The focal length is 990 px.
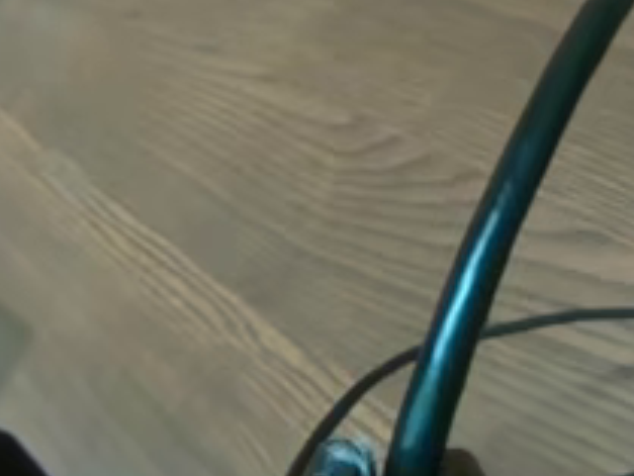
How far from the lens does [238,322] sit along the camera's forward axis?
558 mm

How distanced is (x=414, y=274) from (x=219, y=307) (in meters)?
0.13

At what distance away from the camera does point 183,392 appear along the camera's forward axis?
1.836 feet

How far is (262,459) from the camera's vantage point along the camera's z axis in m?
0.51

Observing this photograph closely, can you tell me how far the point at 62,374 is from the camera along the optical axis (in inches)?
24.70

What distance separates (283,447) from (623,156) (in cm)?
21.9

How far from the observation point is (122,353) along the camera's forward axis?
603 mm

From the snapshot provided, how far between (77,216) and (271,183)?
0.17m

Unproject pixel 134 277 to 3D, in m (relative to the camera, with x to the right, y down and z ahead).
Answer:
(-0.110, 0.022, 0.626)

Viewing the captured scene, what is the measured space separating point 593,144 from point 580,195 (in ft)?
0.09

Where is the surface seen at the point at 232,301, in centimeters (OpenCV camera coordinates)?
(-4.6, 3.4, 56.6)

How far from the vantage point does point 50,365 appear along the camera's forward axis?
63.8 centimetres

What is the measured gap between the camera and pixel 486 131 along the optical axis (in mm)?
506

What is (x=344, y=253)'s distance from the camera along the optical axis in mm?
531

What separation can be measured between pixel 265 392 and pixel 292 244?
83 mm

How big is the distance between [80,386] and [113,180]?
0.471ft

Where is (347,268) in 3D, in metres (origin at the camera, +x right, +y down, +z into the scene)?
(0.017, 0.015, 0.526)

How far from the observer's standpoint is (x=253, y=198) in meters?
0.59
